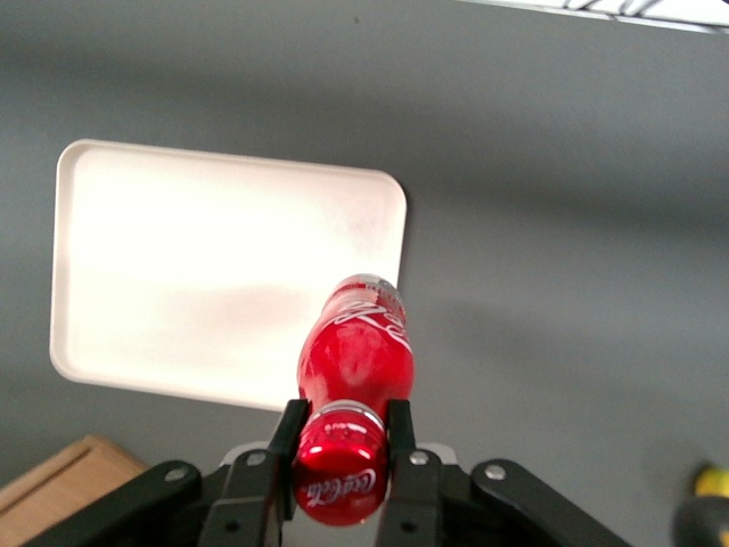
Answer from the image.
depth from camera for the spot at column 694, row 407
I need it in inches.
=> 18.7 in.
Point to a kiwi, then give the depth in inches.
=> Can't see any kiwi.
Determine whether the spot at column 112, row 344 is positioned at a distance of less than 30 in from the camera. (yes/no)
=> Yes.
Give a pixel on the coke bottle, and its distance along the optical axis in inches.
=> column 354, row 360, 6.5 in
